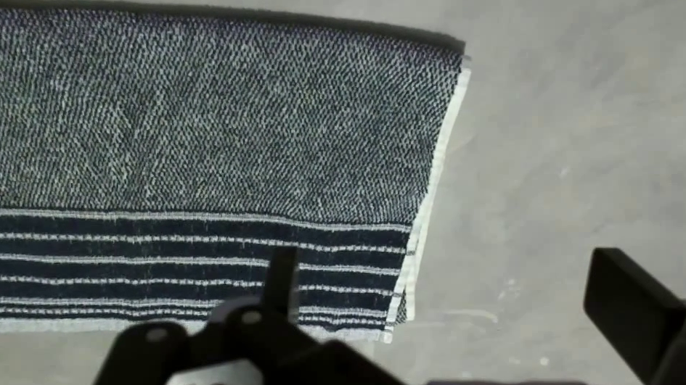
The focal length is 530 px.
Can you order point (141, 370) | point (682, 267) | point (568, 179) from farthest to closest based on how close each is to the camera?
point (682, 267)
point (568, 179)
point (141, 370)

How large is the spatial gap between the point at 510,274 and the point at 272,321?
1.220ft

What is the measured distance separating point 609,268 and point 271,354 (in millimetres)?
99

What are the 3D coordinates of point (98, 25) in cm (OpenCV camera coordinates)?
(-14.2, -9.7, 31.2)

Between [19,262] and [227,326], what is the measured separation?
351mm

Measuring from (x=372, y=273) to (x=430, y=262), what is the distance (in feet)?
0.185

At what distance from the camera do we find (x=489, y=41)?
0.345 meters

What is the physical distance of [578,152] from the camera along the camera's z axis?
0.392 meters

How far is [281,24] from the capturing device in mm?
329

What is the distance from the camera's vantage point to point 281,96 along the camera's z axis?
0.331 m

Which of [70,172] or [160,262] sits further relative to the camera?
[160,262]

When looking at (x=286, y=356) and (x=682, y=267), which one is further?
(x=682, y=267)

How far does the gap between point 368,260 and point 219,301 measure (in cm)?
12.1

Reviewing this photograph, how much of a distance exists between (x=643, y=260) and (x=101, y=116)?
17.18 inches

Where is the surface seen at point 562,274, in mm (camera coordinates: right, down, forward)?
(187, 70, 452)

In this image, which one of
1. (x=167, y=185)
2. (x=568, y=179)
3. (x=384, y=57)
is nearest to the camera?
(x=384, y=57)

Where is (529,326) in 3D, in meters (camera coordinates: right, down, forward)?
(0.170, 0.123, 0.482)

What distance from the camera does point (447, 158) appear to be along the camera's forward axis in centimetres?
38.5

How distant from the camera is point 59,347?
45.1 centimetres

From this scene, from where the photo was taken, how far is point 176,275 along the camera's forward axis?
0.401m

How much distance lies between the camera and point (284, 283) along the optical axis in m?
0.132

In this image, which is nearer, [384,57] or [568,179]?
[384,57]

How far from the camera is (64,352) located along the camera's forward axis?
17.89 inches
